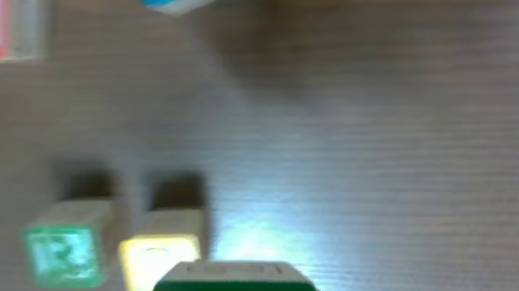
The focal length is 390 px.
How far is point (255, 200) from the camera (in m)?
0.179
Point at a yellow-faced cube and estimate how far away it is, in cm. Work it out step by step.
Pixel: (166, 243)
Opposite edges: (123, 271), (203, 214)
Apparent span = √((203 - 123)² + (271 - 214)²) = 98 px
Actual span ≈ 4.2 cm
Distance from the camera = focal length × actual span / apparent span = 390 × 4.2 / 98 = 16.7 cm
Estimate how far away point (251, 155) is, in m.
0.173
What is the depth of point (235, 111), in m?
0.168
